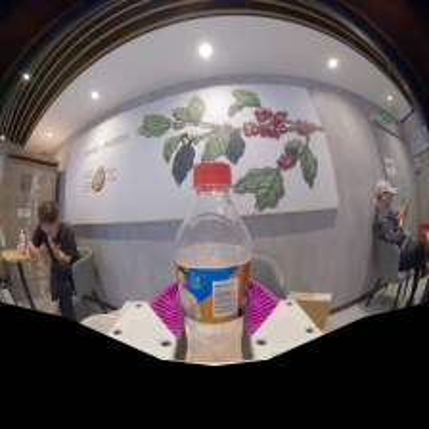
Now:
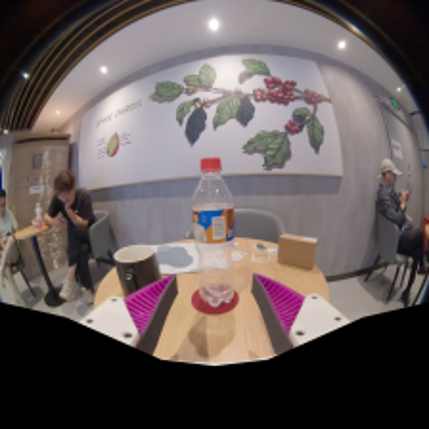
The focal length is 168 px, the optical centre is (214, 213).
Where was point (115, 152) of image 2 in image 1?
[101, 187]
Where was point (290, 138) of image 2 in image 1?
[282, 174]
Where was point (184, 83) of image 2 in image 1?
[173, 117]
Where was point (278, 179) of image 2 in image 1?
[271, 219]
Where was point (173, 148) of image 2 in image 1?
[159, 187]
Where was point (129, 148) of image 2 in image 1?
[114, 184]
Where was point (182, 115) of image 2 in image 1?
[169, 152]
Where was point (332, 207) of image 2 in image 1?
[328, 242]
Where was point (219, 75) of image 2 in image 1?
[208, 108]
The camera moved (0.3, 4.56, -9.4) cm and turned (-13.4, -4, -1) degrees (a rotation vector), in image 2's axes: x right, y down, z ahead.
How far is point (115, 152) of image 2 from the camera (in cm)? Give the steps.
Same point in image 1: (101, 187)
Lens distortion: too large to triangulate
Depth by eye ≈ 146.6 cm
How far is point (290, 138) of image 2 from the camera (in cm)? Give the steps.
Same point in image 1: (282, 174)
Lens distortion: too large to triangulate
Depth by eye ≈ 111.3 cm
